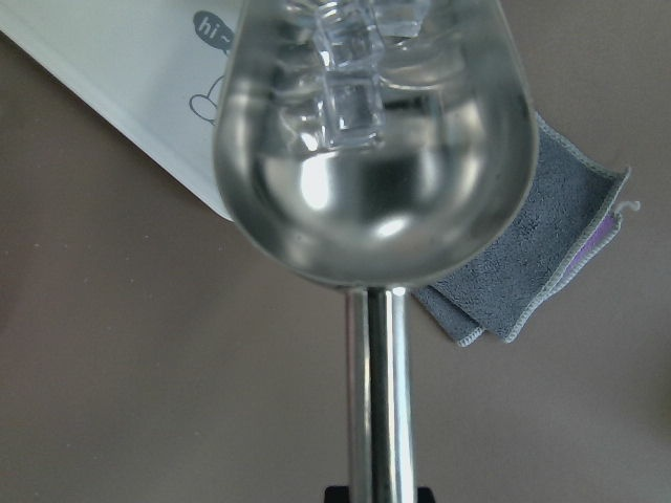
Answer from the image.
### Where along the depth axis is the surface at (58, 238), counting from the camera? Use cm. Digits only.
29.7

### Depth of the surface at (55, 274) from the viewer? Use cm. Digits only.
30.0

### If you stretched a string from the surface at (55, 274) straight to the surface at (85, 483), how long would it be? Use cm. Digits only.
14.1

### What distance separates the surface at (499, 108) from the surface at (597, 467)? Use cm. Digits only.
27.4

